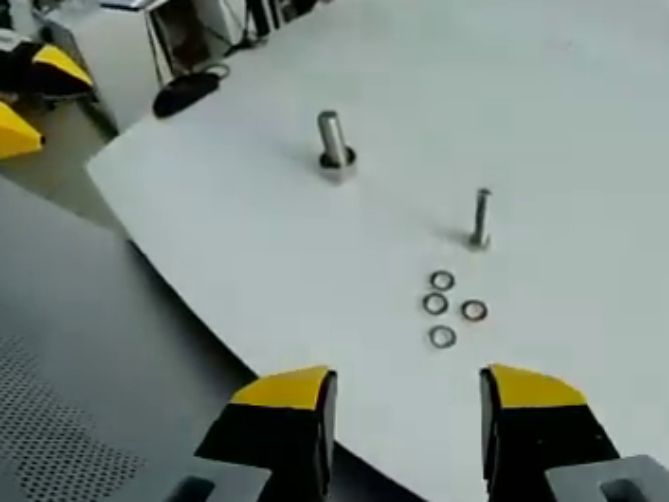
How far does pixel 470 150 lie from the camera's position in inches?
14.02

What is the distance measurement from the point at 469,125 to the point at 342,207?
16.0 cm

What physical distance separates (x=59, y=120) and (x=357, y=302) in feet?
11.129

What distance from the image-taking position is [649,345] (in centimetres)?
21.0

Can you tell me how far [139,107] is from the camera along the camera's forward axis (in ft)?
6.143

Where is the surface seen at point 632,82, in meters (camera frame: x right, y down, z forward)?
(0.378, -0.207, 0.376)

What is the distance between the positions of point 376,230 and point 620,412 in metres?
0.231

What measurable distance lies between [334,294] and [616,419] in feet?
0.711

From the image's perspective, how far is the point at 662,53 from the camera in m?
0.405

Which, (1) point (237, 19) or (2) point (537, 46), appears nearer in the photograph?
(2) point (537, 46)

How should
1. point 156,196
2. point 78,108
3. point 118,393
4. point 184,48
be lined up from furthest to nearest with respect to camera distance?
point 78,108 → point 184,48 → point 156,196 → point 118,393

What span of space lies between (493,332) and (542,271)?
0.206 feet

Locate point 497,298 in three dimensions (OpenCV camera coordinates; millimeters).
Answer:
(113, 36, 264)

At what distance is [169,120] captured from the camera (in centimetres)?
51.6

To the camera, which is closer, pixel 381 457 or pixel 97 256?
pixel 381 457

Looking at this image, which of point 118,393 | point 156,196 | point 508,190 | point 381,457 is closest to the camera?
point 381,457

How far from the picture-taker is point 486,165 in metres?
0.340

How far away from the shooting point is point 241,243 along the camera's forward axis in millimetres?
347

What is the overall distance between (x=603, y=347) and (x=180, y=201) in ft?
1.312

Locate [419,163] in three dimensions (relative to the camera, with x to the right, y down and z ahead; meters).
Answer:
(0.079, -0.080, 0.359)

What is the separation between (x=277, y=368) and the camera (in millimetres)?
271

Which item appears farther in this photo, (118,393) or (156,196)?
(156,196)

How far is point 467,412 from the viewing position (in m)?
0.225
